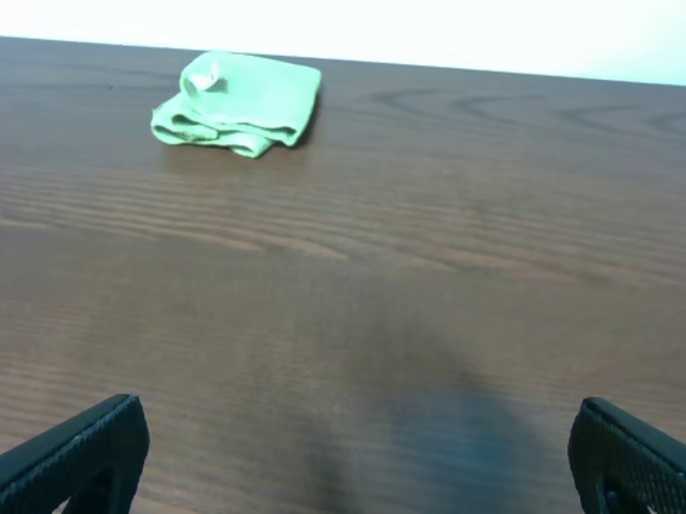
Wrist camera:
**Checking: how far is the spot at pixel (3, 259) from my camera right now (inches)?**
about 13 in

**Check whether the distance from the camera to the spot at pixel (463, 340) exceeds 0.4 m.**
no

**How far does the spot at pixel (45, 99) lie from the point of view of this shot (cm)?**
about 49 cm

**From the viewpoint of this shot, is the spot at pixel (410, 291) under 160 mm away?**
no

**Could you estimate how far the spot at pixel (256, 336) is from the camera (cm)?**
about 28 cm

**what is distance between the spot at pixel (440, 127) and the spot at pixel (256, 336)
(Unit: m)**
about 0.29 m

